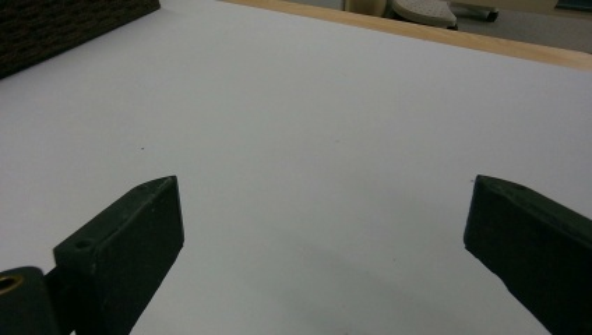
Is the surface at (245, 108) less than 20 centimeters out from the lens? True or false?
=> false
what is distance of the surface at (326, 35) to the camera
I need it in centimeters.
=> 40.1 centimeters
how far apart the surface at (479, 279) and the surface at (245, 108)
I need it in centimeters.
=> 23.5 centimeters
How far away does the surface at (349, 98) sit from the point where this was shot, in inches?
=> 11.8 inches
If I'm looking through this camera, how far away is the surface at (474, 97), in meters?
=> 0.292 meters
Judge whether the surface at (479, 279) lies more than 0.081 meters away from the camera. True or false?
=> true
